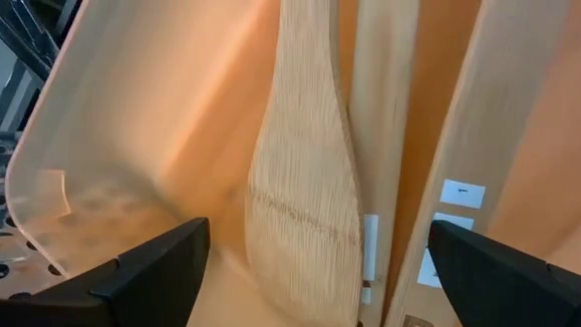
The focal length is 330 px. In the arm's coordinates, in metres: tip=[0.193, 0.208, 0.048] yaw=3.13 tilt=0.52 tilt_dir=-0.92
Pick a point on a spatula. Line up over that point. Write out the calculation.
Spatula: pixel (304, 191)
Spot straight below the gripper: (332, 235)
Error right in the picture ≈ -0.011 m
Error up in the picture ≈ 0.018 m
Picture right, in the arm's axes = (cos(yaw), sin(yaw)) = (cos(3.13), sin(3.13)) = (-1.000, 0.012)
Picture up, in the arm's axes = (-sin(yaw), cos(yaw)) = (-0.012, -1.000)
Move = error right × picture right + error up × picture up = -0.011 × (-1.000, 0.012) + 0.018 × (-0.012, -1.000) = (0.011, -0.018) m
New position = tip + move = (0.193, 0.208) + (0.011, -0.018) = (0.204, 0.190) m
Distance to move = √(0.011² + (-0.018)²) = 0.021 m
Lined up already (within 0.02 m)? 0.021 ≥ 0.02, so no
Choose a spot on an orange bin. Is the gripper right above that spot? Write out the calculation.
Orange bin: pixel (169, 110)
Spot straight below the gripper: (332, 235)
Error right in the picture ≈ -0.095 m
Error up in the picture ≈ 0.063 m
Picture right, in the arm's axes = (cos(yaw), sin(yaw)) = (cos(3.13), sin(3.13)) = (-1.000, 0.012)
Picture up, in the arm's axes = (-sin(yaw), cos(yaw)) = (-0.012, -1.000)
Move = error right × picture right + error up × picture up = -0.095 × (-1.000, 0.012) + 0.063 × (-0.012, -1.000) = (0.094, -0.064) m
New position = tip + move = (0.193, 0.208) + (0.094, -0.064) = (0.287, 0.144) m
Distance to move = √(0.094² + (-0.064)²) = 0.114 m
Lined up (within 0.02 m)? 0.114 ≥ 0.02, so no
